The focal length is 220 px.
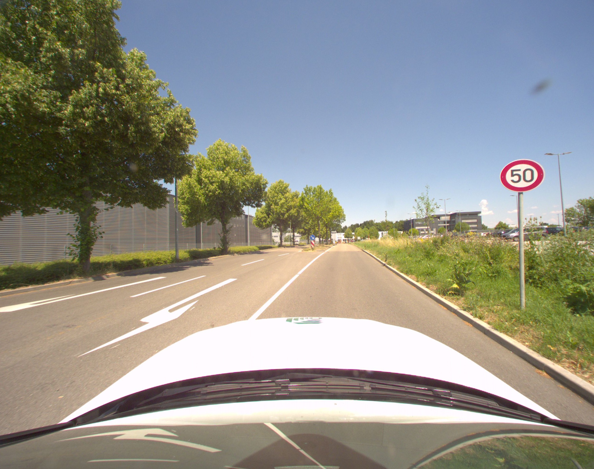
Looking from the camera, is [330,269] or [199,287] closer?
[199,287]

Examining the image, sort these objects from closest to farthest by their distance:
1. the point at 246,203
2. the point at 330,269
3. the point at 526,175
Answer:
1. the point at 526,175
2. the point at 330,269
3. the point at 246,203

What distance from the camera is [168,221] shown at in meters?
27.3

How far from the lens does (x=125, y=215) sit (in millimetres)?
23287

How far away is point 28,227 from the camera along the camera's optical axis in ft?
56.9

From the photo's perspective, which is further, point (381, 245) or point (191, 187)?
point (381, 245)

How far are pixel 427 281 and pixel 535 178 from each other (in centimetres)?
353

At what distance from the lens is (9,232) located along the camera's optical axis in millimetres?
16559

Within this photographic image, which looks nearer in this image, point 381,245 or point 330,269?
point 330,269

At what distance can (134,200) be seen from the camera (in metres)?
11.2

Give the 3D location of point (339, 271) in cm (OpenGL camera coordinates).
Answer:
(160, -159, -938)

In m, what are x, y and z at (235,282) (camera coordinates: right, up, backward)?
(-2.06, -1.52, -6.92)

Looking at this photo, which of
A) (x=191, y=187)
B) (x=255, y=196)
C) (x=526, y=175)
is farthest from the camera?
(x=255, y=196)

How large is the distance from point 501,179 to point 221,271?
30.5 ft

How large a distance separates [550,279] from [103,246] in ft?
98.1

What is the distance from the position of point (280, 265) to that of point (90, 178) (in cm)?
829

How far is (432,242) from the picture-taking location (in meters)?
11.7

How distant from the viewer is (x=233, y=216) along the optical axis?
61.2ft

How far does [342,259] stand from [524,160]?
10.4 metres

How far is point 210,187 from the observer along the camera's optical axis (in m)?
14.8

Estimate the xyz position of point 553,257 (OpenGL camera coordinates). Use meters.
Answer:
(6.09, -0.57, -5.37)

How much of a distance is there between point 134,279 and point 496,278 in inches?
429

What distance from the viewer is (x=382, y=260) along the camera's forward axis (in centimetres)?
1241
